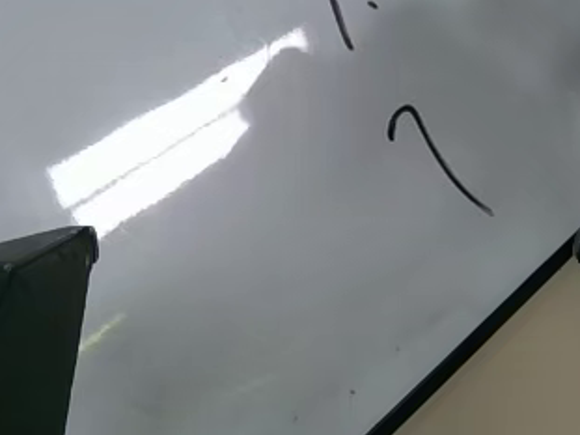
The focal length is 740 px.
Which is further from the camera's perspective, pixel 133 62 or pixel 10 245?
pixel 133 62

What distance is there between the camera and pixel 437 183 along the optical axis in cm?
23.7

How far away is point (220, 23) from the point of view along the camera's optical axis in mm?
216

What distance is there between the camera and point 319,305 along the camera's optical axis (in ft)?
0.687

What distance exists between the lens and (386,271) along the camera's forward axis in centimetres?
22.1

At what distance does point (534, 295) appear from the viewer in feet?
0.747

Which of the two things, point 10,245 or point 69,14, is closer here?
point 10,245

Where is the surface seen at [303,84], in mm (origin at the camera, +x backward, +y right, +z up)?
(-222, 4, 40)

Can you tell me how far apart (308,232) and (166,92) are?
5.6 cm

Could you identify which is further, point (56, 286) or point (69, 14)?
point (69, 14)

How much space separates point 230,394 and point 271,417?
13 mm

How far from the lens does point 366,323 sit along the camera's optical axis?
21.4cm

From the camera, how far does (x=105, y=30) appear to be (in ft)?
0.654

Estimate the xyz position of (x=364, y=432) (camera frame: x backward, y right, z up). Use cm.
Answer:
(-20.6, 2.0, -5.9)

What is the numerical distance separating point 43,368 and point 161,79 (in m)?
0.132

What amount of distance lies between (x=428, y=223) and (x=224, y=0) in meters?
0.092

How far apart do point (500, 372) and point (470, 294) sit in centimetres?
2.9

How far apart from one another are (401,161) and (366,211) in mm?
22

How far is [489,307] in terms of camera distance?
0.749ft

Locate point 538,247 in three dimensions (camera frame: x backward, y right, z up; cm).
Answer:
(-24.2, 8.1, -1.0)

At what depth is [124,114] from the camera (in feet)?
0.641
